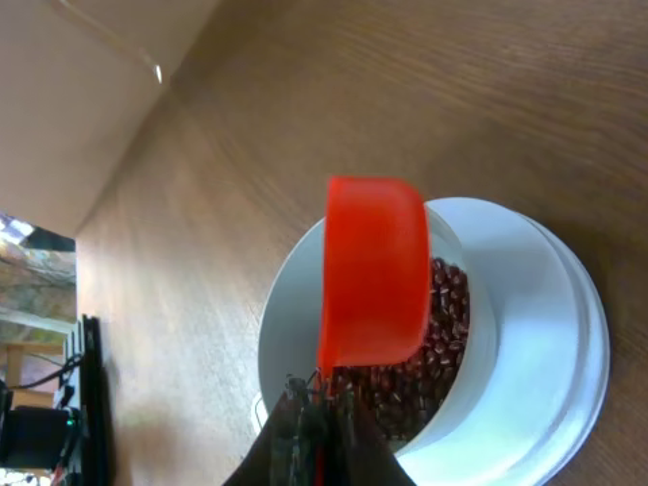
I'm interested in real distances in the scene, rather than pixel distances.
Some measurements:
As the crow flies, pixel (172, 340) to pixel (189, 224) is 0.151 m.
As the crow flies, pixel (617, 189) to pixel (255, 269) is 0.293 m.
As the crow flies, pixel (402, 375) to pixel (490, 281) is 0.061 m.
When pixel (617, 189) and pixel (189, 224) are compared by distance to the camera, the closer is pixel (617, 189).
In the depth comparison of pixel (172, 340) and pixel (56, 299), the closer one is pixel (172, 340).
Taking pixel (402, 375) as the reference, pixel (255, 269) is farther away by 0.205 m.
